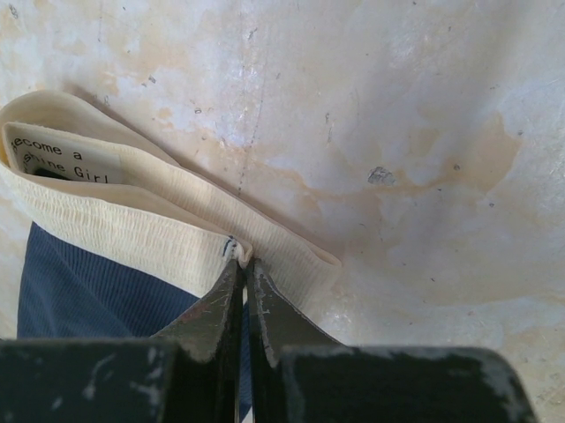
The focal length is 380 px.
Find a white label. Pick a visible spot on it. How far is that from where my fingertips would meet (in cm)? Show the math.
Where the fingertips would meet: at (247, 266), depth ≈ 14.9 cm
White label: at (45, 152), depth ≈ 15.6 cm
Ahead = object depth − fingertip depth = 15.6 − 14.9 = 0.7 cm
Right of the fingertips ≈ -8.3 cm
Down from the fingertips ≈ -4.6 cm
Straight-line distance = √(ahead² + right² + down²) = √(0.7² + (-8.3)² + (-4.6)²) = 9.5 cm
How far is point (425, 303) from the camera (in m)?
0.126
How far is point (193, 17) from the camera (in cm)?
12.3
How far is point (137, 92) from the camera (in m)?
0.148
